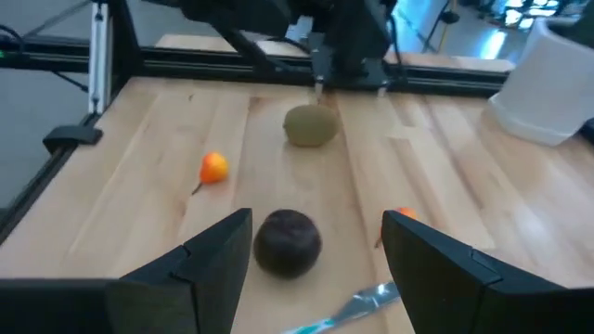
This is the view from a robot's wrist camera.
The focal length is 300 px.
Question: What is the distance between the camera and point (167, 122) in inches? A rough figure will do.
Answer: 16 inches from the camera.

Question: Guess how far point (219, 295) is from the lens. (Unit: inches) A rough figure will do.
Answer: Looks like 3 inches.

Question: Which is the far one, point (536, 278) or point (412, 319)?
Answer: Point (412, 319) lies farther out.

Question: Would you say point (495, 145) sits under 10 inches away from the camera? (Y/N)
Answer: N

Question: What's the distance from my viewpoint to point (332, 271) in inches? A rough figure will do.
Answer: Its depth is about 11 inches.

